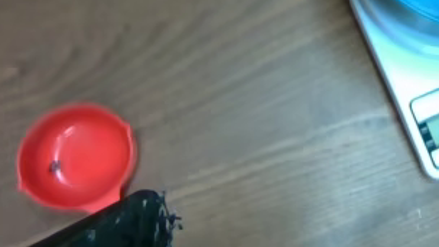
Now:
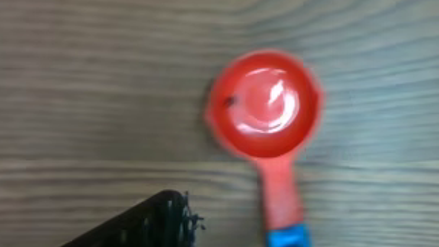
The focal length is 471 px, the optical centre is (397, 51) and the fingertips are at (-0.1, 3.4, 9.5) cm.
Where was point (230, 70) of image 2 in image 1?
[31, 140]
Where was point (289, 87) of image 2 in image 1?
[96, 133]
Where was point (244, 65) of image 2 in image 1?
[44, 130]
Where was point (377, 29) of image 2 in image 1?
[181, 51]
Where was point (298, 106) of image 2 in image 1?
[110, 146]
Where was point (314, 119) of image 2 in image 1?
[129, 152]
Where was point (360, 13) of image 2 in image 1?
[160, 44]
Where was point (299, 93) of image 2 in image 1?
[107, 134]
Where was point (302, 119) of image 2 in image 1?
[120, 156]
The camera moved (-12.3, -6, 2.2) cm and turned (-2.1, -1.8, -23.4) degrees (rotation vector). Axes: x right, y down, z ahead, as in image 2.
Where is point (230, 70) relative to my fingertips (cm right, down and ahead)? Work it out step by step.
Same point in image 1: (31, 140)
Lens distortion: small
With the camera's turn undone = (31, 140) rotated by (2.1, 1.8, 23.4) degrees = (52, -25)
Parallax in x = 52 - 230 = -178 px
Pixels from centre = 52 - 397 = -345 px
Depth = (focal length * move right - pixels from centre * move ahead) / parallax = (471 * (-12.3) - (-345) * 2.2) / (-178) = (-5793.3 - (-759)) / (-178) = -5034.3 / (-178) = 28.3 cm
Right of the camera = (x - centre x) * depth / focal length = (230 - 397) * 28.3 / 471 = -10.0 cm
Down from the camera = (y - centre y) * depth / focal length = (70 - 51) * 28.3 / 471 = 1.1 cm
From the fingertips = (right, down, depth) - fingertips = (-10.0, 1.1, 28.3) - (-0.1, 3.4, 9.5) = (-9.9, -2.3, 18.8) cm
Between the fingers? no
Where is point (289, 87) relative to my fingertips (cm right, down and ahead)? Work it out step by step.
Same point in image 1: (96, 133)
Lens distortion: small
With the camera's turn undone = (96, 133) rotated by (2.1, 1.8, 23.4) degrees = (112, -6)
Parallax in x = 112 - 289 = -177 px
Pixels from centre = 112 - 397 = -285 px
Depth = (focal length * move right - pixels from centre * move ahead) / parallax = (471 * (-12.3) - (-285) * 2.2) / (-177) = (-5793.3 - (-627)) / (-177) = -5166.3 / (-177) = 29.2 cm
Right of the camera = (x - centre x) * depth / focal length = (289 - 397) * 29.2 / 471 = -6.7 cm
Down from the camera = (y - centre y) * depth / focal length = (87 - 51) * 29.2 / 471 = 2.2 cm
From the fingertips = (right, down, depth) - fingertips = (-6.7, 2.2, 29.2) - (-0.1, 3.4, 9.5) = (-6.6, -1.2, 19.7) cm
Between the fingers? no
